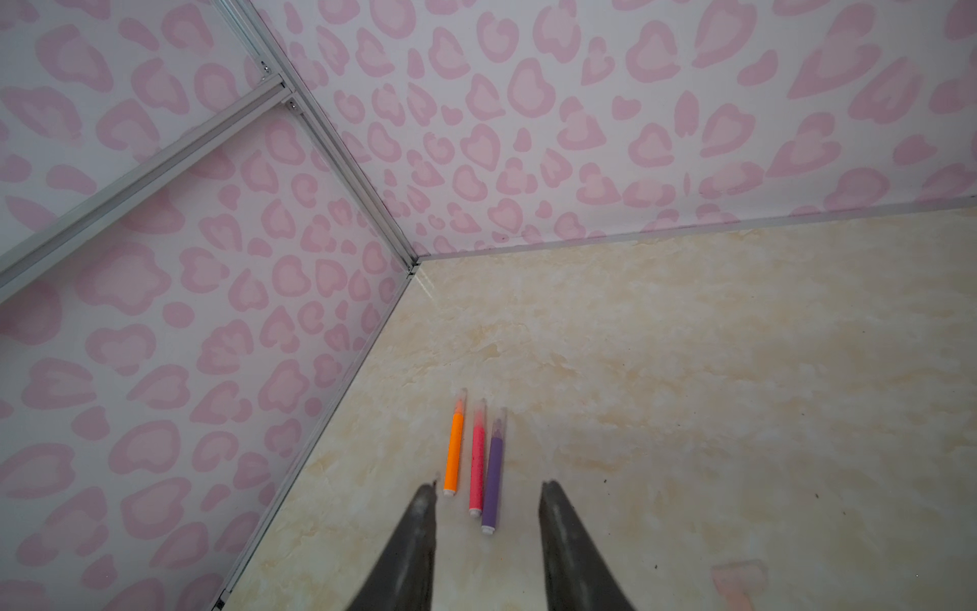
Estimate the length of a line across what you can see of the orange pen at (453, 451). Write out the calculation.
True size ≈ 13.5 cm
Edges: (449, 495), (460, 390)
Apparent size = sqrt((460 - 449)^2 + (495 - 390)^2) = 106 px
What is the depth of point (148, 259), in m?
0.464
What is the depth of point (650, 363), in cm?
42.3
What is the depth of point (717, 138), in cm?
45.7
